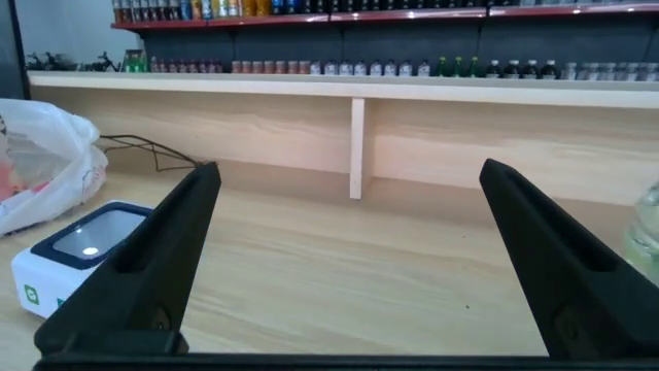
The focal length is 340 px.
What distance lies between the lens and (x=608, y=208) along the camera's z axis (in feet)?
1.589

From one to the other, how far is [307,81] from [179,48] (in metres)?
2.171

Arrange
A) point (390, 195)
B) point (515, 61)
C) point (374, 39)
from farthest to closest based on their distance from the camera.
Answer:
point (374, 39) → point (515, 61) → point (390, 195)

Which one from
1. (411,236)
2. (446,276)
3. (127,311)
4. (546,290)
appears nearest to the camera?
(127,311)

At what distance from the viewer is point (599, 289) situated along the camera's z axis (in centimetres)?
7.0

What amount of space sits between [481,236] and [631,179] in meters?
0.245

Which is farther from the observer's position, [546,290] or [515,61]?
[515,61]

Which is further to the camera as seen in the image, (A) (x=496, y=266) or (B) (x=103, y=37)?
(B) (x=103, y=37)

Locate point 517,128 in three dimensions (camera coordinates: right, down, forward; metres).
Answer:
(0.280, -0.085, 0.494)

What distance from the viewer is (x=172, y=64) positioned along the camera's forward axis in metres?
2.139

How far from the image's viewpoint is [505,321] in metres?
0.307

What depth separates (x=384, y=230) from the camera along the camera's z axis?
1.471 ft

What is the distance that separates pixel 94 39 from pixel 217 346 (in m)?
3.194

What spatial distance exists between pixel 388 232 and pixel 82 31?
322.2cm

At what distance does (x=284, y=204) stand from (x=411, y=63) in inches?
66.41

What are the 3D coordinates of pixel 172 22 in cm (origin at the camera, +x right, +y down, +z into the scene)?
(-92.5, -97.7, 199.8)

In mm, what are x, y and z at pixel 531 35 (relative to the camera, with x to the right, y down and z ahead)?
(1028, -755, 1678)

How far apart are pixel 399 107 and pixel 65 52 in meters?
3.239

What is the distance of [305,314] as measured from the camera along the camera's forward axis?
0.316 m

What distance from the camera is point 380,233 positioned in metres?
0.441

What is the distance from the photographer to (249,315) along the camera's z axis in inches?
12.43

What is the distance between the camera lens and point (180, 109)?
2.366 ft

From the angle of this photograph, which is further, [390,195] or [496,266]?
[390,195]
